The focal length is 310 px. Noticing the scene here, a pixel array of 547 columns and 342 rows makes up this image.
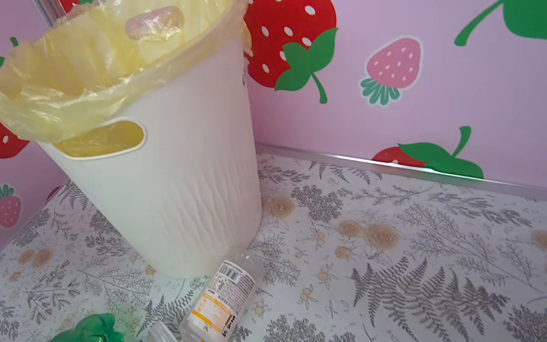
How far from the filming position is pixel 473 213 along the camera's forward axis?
0.469 meters

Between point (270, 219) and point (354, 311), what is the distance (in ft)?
0.569

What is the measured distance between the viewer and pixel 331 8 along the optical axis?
45.0cm

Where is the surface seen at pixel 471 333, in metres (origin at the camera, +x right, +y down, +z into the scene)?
(0.204, 0.163, 0.364)

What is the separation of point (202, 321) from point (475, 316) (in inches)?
11.76

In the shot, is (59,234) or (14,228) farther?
(14,228)

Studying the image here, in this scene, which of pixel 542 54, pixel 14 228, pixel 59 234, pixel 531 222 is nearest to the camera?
pixel 542 54

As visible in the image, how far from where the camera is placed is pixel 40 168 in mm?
629

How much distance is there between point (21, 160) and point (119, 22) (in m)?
0.416

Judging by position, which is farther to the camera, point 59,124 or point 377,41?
point 377,41

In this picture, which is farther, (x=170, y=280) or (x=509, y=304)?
(x=170, y=280)

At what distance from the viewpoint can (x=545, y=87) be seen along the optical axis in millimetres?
429

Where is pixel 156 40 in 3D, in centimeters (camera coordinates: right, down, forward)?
(-17.2, -17.7, 43.7)

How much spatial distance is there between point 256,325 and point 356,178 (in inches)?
10.67

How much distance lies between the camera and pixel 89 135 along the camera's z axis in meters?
0.241

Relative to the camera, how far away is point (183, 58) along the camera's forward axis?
0.785ft

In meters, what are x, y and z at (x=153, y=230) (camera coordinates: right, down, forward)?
(-0.143, 0.067, 0.344)

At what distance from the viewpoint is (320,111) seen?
55.6 cm

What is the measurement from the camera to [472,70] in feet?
1.453

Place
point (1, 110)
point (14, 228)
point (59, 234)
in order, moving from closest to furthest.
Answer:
point (1, 110) < point (59, 234) < point (14, 228)

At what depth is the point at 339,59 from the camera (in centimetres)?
49.1

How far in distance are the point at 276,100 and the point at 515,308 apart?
40.8 centimetres

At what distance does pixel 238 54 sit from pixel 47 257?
1.603 ft
